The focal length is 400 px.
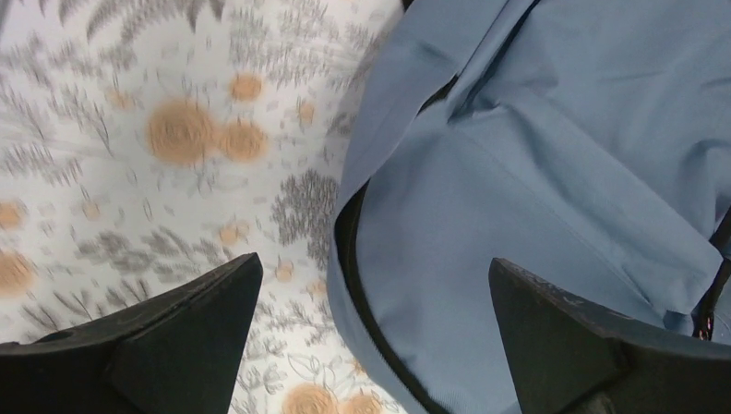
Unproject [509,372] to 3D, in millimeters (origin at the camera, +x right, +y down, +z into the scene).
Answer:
(79, 91, 213)

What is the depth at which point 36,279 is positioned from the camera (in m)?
0.261

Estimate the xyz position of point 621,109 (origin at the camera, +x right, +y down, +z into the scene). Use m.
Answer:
(0.185, -0.070, 0.280)

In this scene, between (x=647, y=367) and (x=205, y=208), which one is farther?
(x=205, y=208)

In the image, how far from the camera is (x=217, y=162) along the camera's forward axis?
28.3 cm

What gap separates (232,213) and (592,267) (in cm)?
26.3

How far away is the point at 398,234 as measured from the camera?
0.224 meters

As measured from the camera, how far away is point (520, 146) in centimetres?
27.1

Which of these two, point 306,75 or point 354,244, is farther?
point 306,75

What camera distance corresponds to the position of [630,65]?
0.902 ft

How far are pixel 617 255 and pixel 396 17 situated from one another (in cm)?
24.7

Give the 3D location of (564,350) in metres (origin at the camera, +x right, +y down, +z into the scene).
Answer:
(0.045, 0.032, 0.086)

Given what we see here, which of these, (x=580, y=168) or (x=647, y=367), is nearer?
(x=647, y=367)

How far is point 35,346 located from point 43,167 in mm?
261

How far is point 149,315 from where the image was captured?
89mm

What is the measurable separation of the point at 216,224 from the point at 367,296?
0.443ft

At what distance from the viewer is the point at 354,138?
9.63 inches

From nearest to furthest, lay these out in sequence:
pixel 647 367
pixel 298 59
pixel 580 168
pixel 647 367 < pixel 580 168 < pixel 298 59

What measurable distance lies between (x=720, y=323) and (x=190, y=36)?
448 millimetres

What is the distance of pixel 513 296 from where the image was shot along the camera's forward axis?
11.9 centimetres

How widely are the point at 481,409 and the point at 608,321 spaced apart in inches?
6.04

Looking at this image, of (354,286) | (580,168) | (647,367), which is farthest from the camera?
(580,168)

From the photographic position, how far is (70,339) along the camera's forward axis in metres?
0.072
